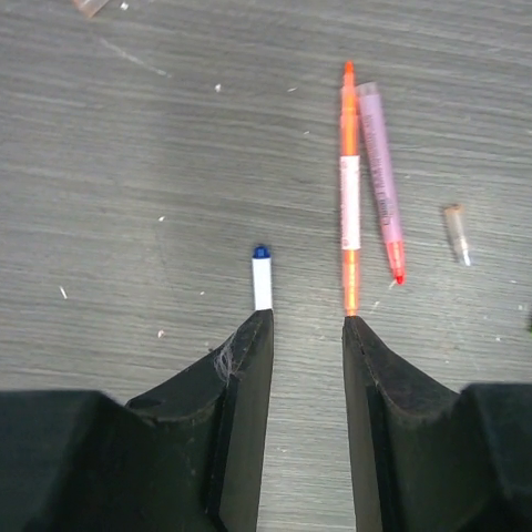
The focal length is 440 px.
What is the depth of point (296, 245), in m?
0.236
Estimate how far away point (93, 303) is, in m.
0.238
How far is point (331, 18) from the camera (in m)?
0.210
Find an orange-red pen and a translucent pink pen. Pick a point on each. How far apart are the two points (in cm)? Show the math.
Orange-red pen: pixel (349, 115), depth ≈ 21.4 cm
Translucent pink pen: pixel (369, 99), depth ≈ 21.1 cm
Offset in the image plane ≈ 1.2 cm
Depth offset = 21.4 − 21.1 = 0.3 cm
Total distance = √(offset in the image plane² + depth offset²) = √(1.2² + 0.3²) = 1.2 cm
